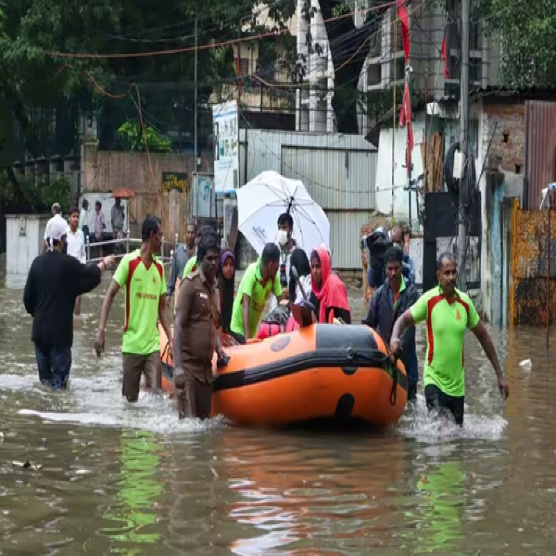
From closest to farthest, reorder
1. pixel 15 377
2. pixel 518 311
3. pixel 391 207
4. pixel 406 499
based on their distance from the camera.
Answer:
pixel 406 499 → pixel 15 377 → pixel 518 311 → pixel 391 207

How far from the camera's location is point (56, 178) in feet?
158

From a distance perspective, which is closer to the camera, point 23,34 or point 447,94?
point 447,94

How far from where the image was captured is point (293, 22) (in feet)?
172

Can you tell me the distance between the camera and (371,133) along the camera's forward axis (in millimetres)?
33312

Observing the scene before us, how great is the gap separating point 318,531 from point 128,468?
2215 millimetres

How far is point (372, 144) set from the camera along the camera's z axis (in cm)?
3547

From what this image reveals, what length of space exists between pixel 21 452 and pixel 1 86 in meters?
33.1

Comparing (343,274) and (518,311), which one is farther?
(343,274)

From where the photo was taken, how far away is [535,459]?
992 cm

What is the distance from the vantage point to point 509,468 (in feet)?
31.2

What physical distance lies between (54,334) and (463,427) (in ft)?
12.7

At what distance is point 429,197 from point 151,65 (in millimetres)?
22053

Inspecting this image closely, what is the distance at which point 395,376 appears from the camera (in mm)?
10789

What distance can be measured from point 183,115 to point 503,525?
3914 cm

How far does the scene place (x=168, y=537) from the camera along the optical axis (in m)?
7.17

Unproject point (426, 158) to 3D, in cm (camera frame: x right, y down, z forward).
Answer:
(312, -251, 2848)

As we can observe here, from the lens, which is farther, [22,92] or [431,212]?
[22,92]

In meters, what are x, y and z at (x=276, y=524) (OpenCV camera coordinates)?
(-0.01, 1.37, 7.54)

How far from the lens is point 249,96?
2019 inches

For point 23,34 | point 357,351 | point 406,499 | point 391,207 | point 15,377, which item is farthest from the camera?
point 23,34

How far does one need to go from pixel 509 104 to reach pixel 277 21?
67.2ft

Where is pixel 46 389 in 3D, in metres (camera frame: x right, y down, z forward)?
(-2.19, 1.06, 12.84)
